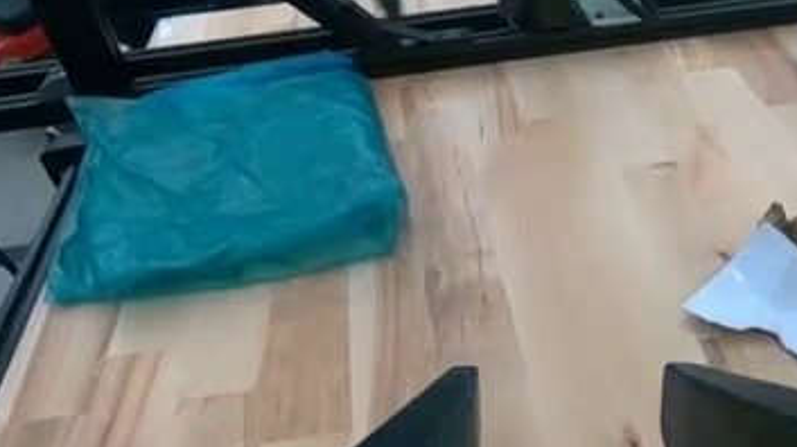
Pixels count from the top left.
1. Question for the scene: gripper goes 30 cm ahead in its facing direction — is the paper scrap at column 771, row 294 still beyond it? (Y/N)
N
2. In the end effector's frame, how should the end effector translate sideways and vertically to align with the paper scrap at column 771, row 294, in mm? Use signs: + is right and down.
[130, 91]
